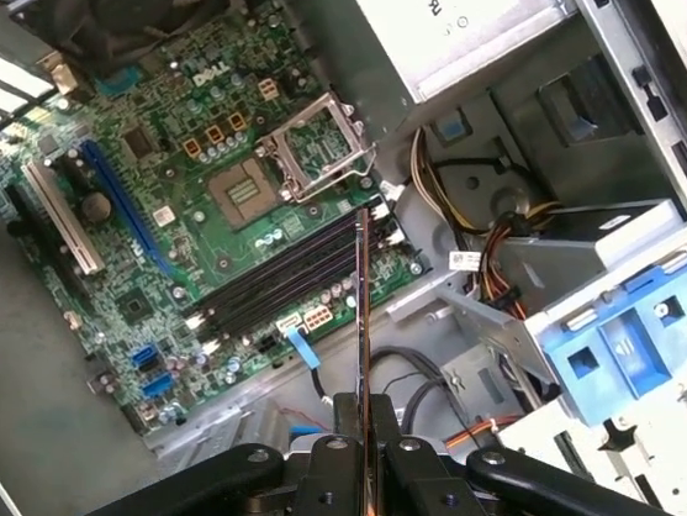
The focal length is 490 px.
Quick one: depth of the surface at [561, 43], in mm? The surface at [561, 43] sits about 242 mm away.
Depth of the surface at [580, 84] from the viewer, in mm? Depth: 216 mm.
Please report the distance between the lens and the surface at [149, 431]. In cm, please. 35.2 cm.
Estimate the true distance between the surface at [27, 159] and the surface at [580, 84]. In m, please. The distance is about 0.350 m.
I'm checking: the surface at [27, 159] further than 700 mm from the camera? no
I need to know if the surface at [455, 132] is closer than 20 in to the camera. yes
